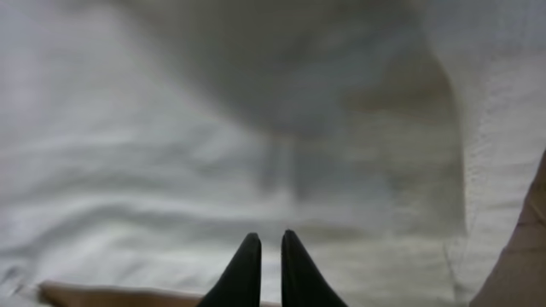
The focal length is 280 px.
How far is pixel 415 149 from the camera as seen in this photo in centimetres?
9.5

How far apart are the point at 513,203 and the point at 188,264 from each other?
169 millimetres

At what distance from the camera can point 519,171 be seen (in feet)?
0.297

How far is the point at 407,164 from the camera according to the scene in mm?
99

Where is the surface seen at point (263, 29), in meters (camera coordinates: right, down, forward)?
(-0.002, -0.037, 0.083)

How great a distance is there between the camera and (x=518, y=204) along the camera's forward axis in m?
0.098

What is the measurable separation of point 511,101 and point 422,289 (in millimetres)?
103

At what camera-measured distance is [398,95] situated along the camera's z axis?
0.085 m

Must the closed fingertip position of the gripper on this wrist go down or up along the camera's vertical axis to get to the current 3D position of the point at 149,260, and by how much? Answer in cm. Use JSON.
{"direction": "down", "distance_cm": 3.8}

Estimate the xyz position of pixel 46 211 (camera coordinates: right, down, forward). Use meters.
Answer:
(-0.147, 0.039, 0.179)

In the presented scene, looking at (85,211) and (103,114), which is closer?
(103,114)

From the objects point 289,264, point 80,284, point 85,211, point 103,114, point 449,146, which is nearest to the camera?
point 289,264

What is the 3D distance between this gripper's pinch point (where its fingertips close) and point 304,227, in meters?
0.038

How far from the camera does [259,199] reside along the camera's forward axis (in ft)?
0.412

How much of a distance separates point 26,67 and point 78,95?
23mm

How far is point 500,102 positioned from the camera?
0.080 metres

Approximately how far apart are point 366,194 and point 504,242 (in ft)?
0.193

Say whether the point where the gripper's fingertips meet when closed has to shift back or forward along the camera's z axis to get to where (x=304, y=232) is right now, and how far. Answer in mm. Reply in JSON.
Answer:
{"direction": "forward", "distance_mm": 37}

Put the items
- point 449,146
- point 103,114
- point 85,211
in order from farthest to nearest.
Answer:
point 85,211
point 103,114
point 449,146

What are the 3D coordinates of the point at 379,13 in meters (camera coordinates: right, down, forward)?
(0.029, -0.037, 0.074)

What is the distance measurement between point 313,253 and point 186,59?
0.108 m

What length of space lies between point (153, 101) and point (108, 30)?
2.7cm

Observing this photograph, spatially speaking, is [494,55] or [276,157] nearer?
[494,55]

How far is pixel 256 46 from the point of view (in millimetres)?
86

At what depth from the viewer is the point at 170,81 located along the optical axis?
10.0 cm

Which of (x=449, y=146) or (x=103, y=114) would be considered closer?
(x=449, y=146)

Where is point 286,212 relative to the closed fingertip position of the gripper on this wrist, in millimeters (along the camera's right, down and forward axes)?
(7, -7, 32)
